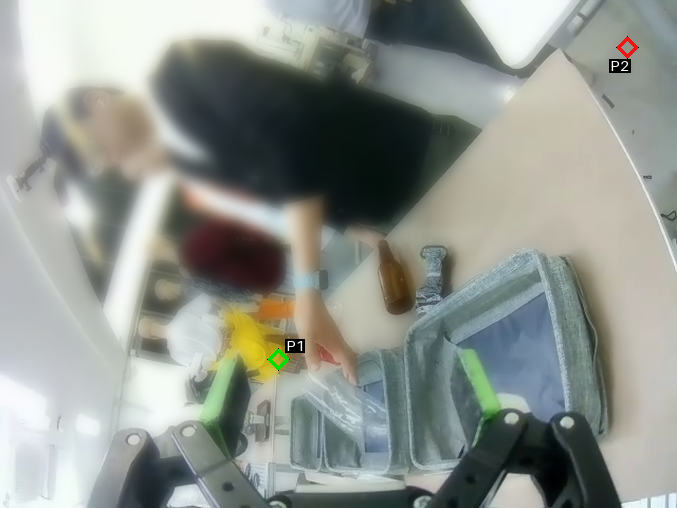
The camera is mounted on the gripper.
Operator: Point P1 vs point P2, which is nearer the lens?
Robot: Point P2.
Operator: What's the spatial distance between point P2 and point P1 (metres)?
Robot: Around 2.75 m.
